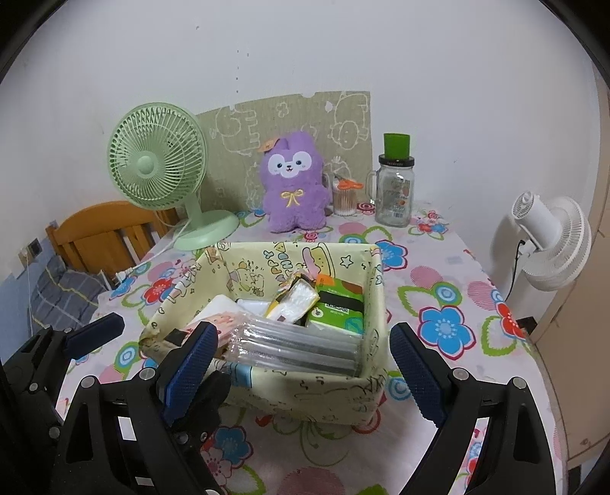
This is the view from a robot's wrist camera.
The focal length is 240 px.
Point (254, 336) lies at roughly 17.3 cm from the camera.
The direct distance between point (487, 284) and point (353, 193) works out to 32.6 cm.
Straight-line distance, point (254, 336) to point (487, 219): 72.5 cm.
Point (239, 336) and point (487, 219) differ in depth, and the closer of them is point (239, 336).
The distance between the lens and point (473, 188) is 49.9 cm.
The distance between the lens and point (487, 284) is 28.3 cm.
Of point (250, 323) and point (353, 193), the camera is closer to point (250, 323).
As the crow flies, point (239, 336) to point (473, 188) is 66.4 cm.
